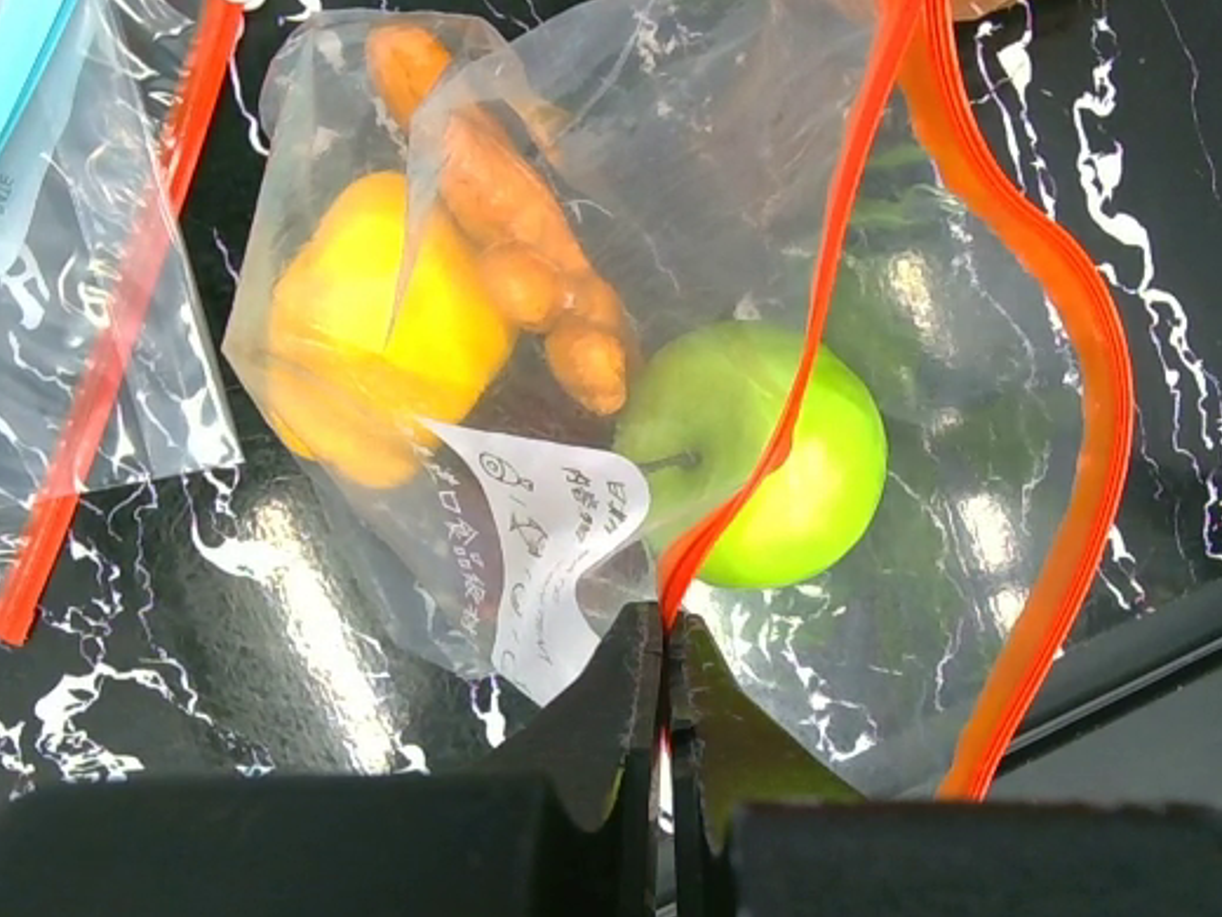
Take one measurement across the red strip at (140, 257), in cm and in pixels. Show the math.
Real size ≈ 23.5 cm
Edges: (7, 642), (229, 3)
Size in pixels = √((229 - 7)² + (642 - 3)²) = 676 px
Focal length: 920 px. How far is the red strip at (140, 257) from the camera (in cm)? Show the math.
Depth = focal length · real size / size in pixels = 920 · 23.5 / 676 = 32.0 cm
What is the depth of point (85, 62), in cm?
29.6
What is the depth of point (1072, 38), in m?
0.388
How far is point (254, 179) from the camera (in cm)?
32.2
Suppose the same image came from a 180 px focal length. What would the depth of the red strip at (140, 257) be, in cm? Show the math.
Depth = focal length · real size / size in pixels = 180 · 23.5 / 676 = 6.3 cm
